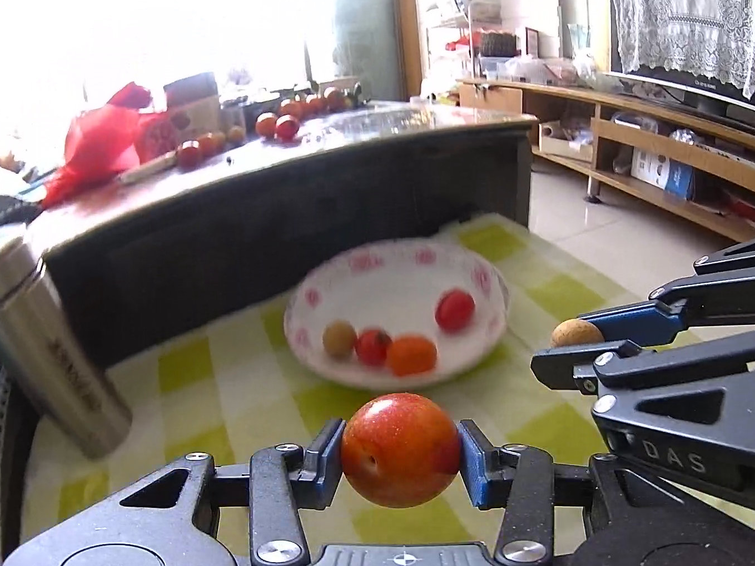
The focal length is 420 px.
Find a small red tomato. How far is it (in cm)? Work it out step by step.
Location: (456, 307)
Edges: (444, 331), (464, 291)
Span in pixels = √((464 - 444)² + (331 - 291)²) = 45 px
True span ≈ 3.5 cm
Distance = focal length × true span / span in pixels = 420 × 3.5 / 45 = 32.7 cm
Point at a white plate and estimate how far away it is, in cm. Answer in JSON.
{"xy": [385, 285], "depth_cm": 38.2}
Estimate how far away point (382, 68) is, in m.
2.50
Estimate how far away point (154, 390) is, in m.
0.32
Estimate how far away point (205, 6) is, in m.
1.75
